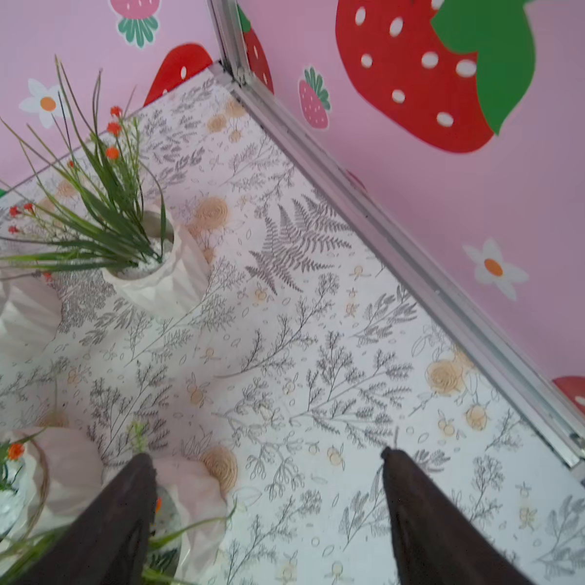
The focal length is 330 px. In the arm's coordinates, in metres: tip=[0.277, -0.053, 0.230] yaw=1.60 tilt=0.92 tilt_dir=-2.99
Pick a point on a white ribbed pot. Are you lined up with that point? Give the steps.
White ribbed pot: at (167, 293)
Going straight down, the gripper lands at: (307, 461)
Offset right in the image ≈ -0.125 m
Offset up in the image ≈ 0.134 m
Image right, in the arm's axes = (cos(yaw), sin(yaw)) = (cos(1.60), sin(1.60)) = (-0.029, 1.000)
Image up, in the arm's axes = (-sin(yaw), cos(yaw)) = (-1.000, -0.029)
Move = offset right × image right + offset up × image up = -0.125 × (-0.029, 1.000) + 0.134 × (-1.000, -0.029) = (-0.130, -0.129) m
Goal = tip + move = (0.277, -0.053) + (-0.130, -0.129) = (0.147, -0.182) m
Distance to move = √((-0.130)² + (-0.129)²) = 0.183 m
Lined up (within 0.02 m)? 0.183 ≥ 0.02, so no
